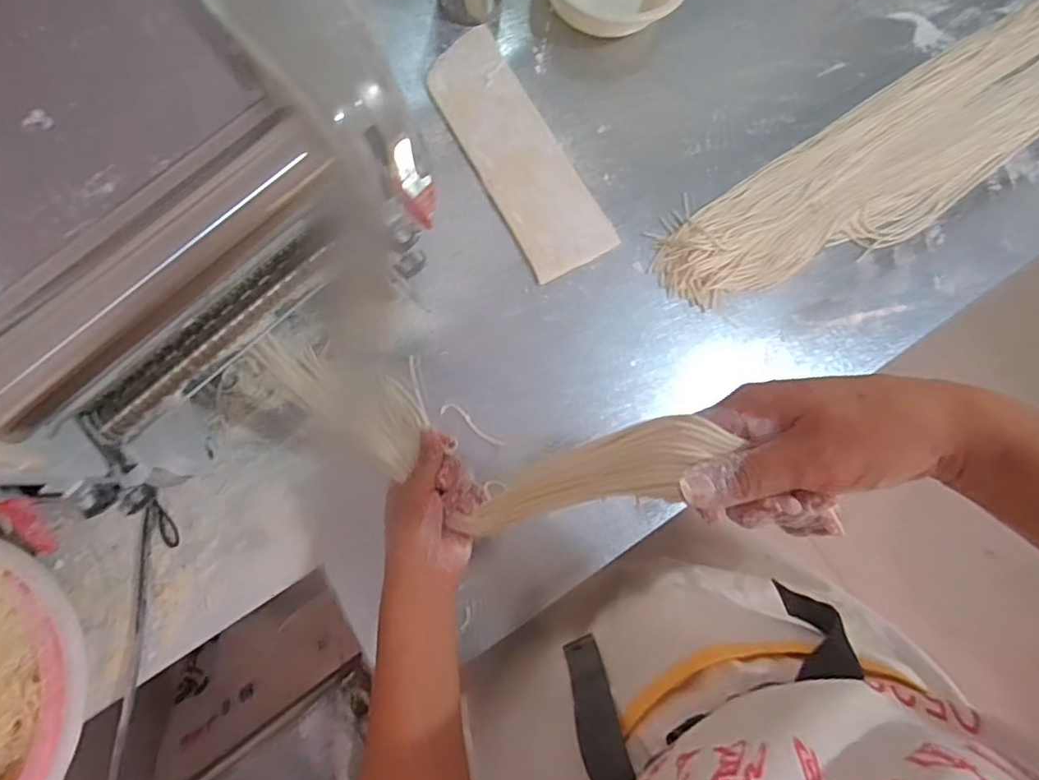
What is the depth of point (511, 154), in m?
0.713
